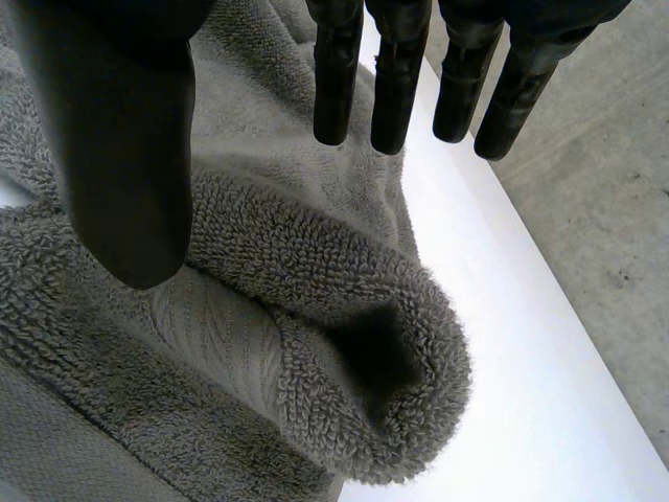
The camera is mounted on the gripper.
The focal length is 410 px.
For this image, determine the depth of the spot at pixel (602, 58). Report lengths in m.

0.567 meters, roughly.

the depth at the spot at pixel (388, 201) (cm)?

It's 27.0 centimeters away.

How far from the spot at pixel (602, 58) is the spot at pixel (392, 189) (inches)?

Estimated: 19.5 inches.

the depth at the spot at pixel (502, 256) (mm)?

That's 491 millimeters.

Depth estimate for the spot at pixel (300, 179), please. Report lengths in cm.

23.0 centimeters or so.

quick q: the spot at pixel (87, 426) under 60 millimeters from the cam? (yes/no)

no

